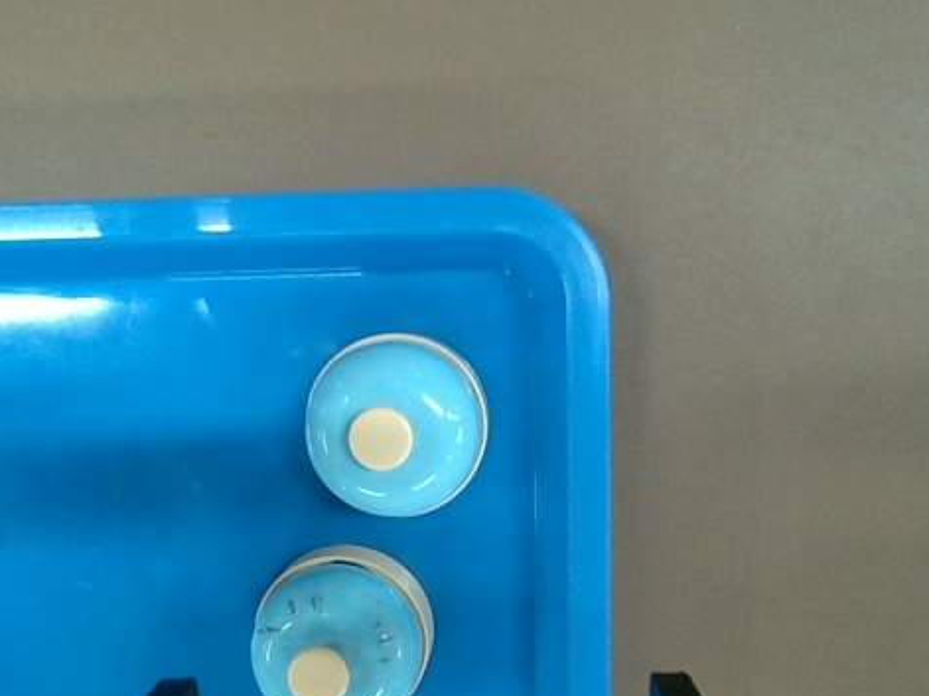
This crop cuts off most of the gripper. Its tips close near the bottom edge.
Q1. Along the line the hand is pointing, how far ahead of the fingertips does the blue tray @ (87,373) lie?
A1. 12.6cm

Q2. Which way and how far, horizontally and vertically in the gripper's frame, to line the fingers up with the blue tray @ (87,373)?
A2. left 13.2cm; up 6.0cm

